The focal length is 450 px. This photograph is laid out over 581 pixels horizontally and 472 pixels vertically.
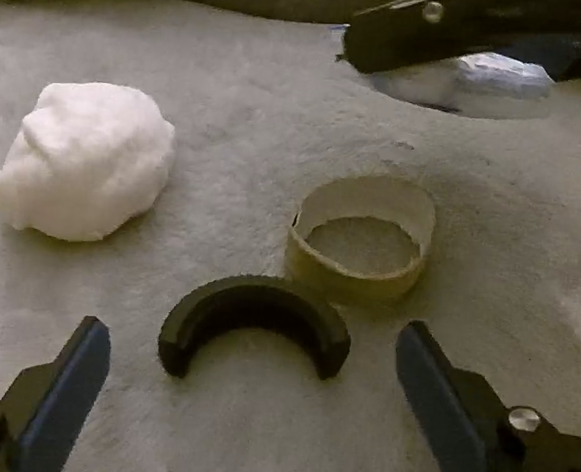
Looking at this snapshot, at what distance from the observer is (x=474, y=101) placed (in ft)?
0.360

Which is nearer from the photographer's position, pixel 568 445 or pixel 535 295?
pixel 568 445

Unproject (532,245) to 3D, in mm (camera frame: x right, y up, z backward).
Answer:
(97, -5, -161)

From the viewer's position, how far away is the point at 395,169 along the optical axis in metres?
0.184

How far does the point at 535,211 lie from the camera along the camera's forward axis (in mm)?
173

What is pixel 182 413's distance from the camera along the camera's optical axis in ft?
0.387

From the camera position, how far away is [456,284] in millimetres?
149

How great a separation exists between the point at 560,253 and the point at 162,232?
155 mm

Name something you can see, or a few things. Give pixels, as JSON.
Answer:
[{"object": "black half-ring", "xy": [255, 318]}]

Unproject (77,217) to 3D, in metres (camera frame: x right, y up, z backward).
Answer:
(-0.070, 0.005, -0.137)

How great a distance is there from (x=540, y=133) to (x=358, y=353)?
0.524 feet

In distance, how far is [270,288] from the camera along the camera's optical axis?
0.127 meters

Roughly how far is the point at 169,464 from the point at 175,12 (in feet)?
0.912

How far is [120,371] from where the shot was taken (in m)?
0.125

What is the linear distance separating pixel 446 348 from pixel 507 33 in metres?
0.093

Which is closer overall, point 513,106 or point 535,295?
point 513,106

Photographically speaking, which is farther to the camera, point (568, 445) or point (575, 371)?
point (575, 371)

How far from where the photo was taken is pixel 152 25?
26.3cm
